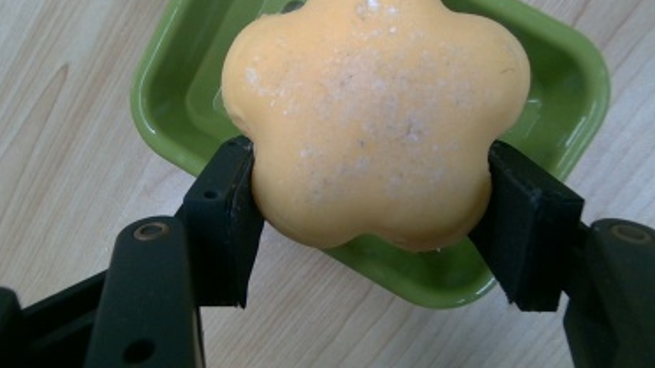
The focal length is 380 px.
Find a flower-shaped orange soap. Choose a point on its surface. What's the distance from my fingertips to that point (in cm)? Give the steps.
Where the fingertips would meet: at (358, 163), depth ≈ 11.2 cm
Flower-shaped orange soap: at (377, 80), depth ≈ 7.2 cm
Forward = object depth − fingertip depth = 7.2 − 11.2 = -4.0 cm
Right of the fingertips ≈ 0.0 cm
Down from the fingertips ≈ -1.6 cm
Total distance = √(forward² + right² + down²) = √((-4.0)² + 0.0² + (-1.6)²) = 4.3 cm
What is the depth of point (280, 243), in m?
0.154
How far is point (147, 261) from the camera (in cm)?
6.2
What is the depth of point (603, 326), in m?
0.063
